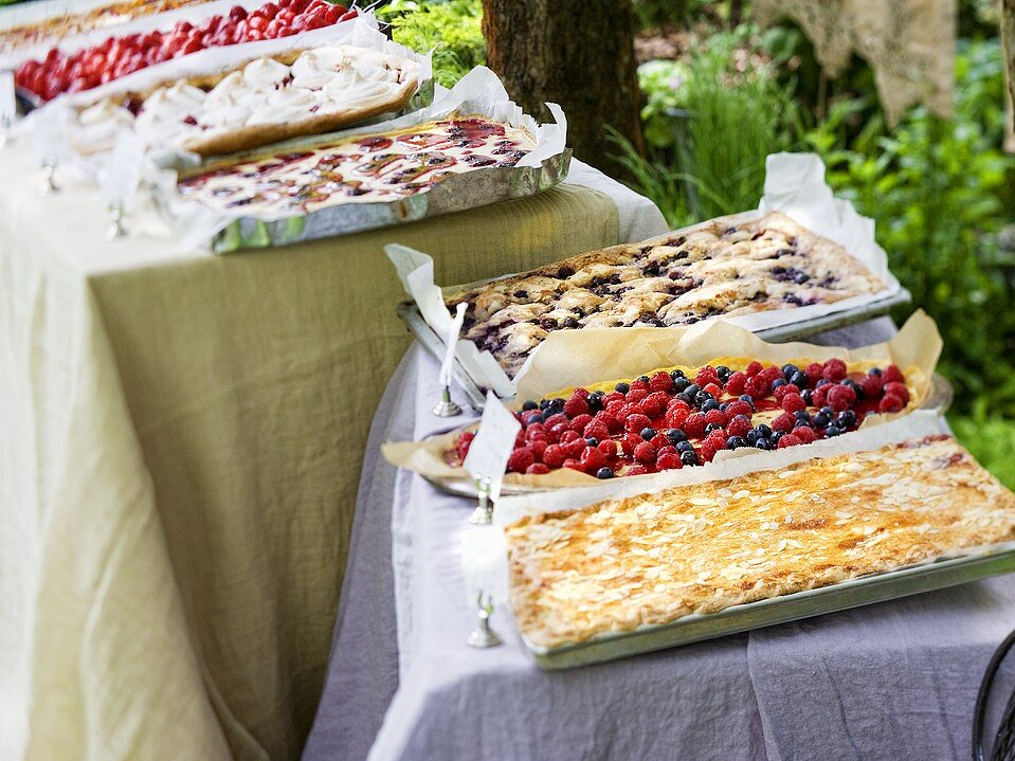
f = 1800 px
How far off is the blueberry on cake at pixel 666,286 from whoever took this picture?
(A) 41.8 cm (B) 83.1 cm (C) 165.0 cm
C
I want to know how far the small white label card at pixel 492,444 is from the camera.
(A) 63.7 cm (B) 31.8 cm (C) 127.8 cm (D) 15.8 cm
C
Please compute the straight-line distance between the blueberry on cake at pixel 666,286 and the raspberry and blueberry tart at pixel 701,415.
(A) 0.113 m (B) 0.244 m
B
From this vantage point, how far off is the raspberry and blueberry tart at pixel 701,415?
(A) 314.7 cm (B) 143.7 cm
B
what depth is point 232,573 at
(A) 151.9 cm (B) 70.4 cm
A
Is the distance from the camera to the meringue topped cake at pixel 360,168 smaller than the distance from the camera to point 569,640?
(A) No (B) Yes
A
